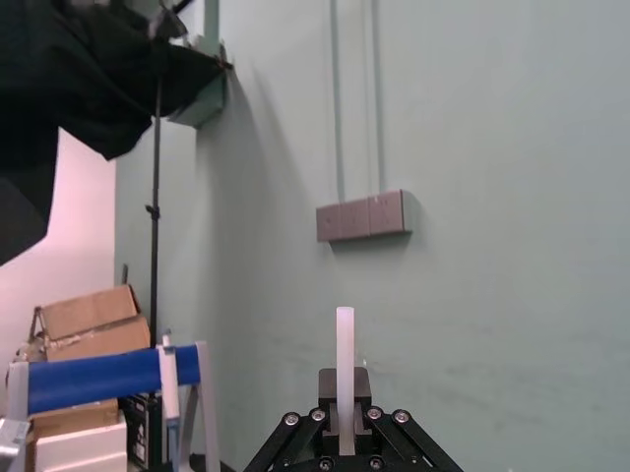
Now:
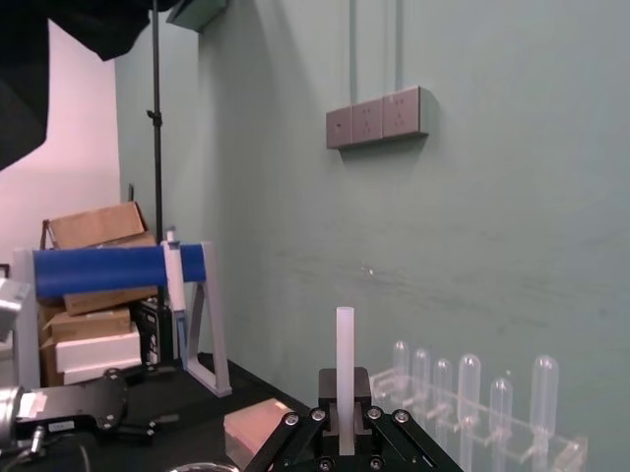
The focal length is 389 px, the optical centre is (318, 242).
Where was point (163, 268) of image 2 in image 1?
[158, 374]
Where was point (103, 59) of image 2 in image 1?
[107, 158]
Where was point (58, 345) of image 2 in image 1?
[39, 441]
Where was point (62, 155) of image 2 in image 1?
[59, 238]
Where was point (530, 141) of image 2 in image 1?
[506, 241]
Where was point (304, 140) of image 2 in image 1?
[296, 231]
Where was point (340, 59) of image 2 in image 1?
[327, 160]
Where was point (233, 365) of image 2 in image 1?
[226, 468]
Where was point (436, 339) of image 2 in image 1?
[433, 435]
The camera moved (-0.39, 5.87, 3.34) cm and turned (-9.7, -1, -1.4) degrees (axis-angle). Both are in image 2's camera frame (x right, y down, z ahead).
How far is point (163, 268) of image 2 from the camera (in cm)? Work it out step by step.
Same point in image 1: (158, 374)
Lens distortion: small
With the camera's turn undone = (158, 374) rotated by (9.7, 1, 1.4) degrees = (170, 300)
Shift in y = 300 - 268 = 32 px
Pixels from centre = 300 - 242 = 58 px
Depth = (focal length · move down - pixels from centre · move ahead) / shift = (389 · 5.87 - 58 · 3.34) / 32 = (2283.43 - 193.72) / 32 = 2089.71 / 32 = 65.3 cm
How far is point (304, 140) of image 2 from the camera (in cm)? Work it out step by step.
Same point in image 1: (296, 231)
Lens distortion: small
With the camera's turn undone = (296, 231) rotated by (9.7, 1, 1.4) degrees = (304, 164)
Shift in y = 164 - 140 = 24 px
Pixels from centre = 164 - 242 = -78 px
Depth = (focal length · move down - pixels from centre · move ahead) / shift = (389 · 5.87 - (-78) · 3.34) / 24 = (2283.43 - (-260.52)) / 24 = 2543.95 / 24 = 106.0 cm
